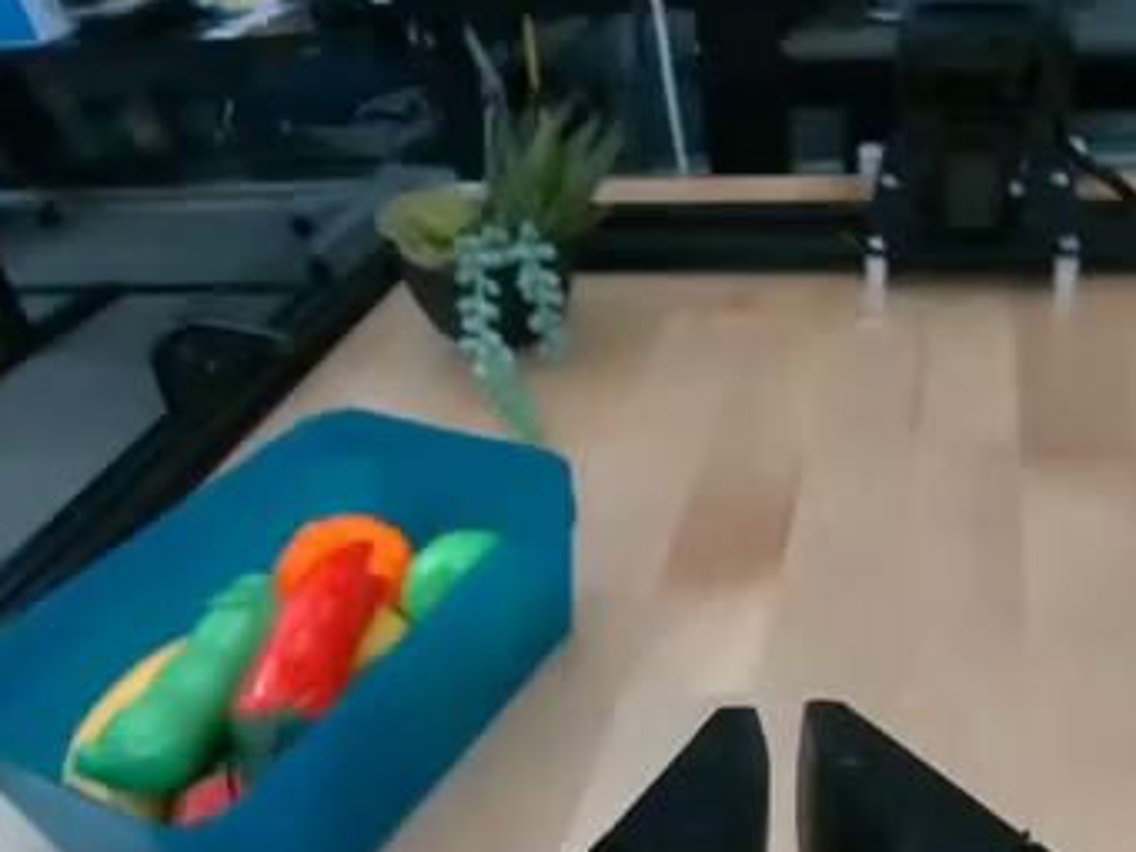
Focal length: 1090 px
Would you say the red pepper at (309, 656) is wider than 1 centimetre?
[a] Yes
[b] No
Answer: a
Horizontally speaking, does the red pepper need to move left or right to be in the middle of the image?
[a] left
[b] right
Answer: b
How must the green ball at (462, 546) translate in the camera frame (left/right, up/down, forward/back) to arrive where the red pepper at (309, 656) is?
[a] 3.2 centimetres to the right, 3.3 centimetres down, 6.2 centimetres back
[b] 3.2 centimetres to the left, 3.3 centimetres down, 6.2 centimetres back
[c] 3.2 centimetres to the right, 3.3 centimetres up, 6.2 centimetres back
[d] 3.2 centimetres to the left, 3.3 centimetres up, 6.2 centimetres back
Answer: b
